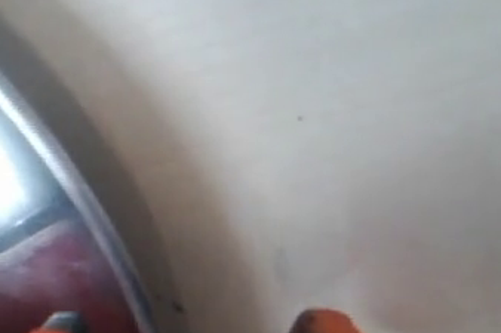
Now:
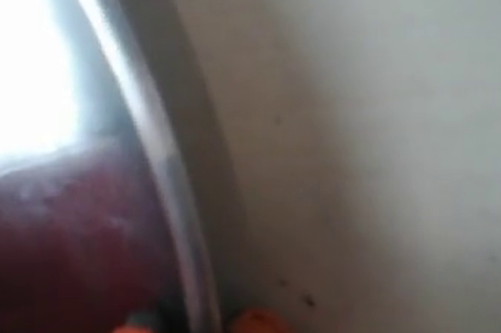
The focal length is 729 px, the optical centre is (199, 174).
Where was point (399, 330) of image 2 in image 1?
[242, 319]
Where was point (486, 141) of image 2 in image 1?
[261, 172]
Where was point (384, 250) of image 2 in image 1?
[219, 260]
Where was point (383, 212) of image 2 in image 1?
[212, 232]
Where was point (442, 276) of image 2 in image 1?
[259, 272]
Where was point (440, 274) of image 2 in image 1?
[258, 271]
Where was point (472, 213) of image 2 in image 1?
[265, 223]
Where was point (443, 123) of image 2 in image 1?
[233, 163]
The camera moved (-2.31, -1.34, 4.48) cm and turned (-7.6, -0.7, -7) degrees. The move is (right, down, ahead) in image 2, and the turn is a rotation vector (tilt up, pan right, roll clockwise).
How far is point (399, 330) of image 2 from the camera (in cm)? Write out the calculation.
Same point in image 1: (242, 319)
Lens distortion: small
Corrected for the turn = (242, 319) rotated by (7.6, 0.7, 7) degrees = (238, 225)
Parallax in x = 238 - 399 = -161 px
Pixels from centre = 238 - 199 = 39 px
Depth = (focal length * move right - pixels from centre * move ahead) / parallax = (729 * (-2.31) - 39 * 4.48) / (-161) = (-1683.99 - 174.72) / (-161) = -1858.71 / (-161) = 11.5 cm
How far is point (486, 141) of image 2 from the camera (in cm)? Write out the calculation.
Same point in image 1: (261, 172)
Lens distortion: small
Corrected for the turn = (261, 172) rotated by (7.6, 0.7, 7) degrees = (276, 83)
Parallax in x = 276 - 486 = -210 px
Pixels from centre = 276 - 199 = 77 px
Depth = (focal length * move right - pixels from centre * move ahead) / parallax = (729 * (-2.31) - 77 * 4.48) / (-210) = (-1683.99 - 344.96) / (-210) = -2028.95 / (-210) = 9.7 cm
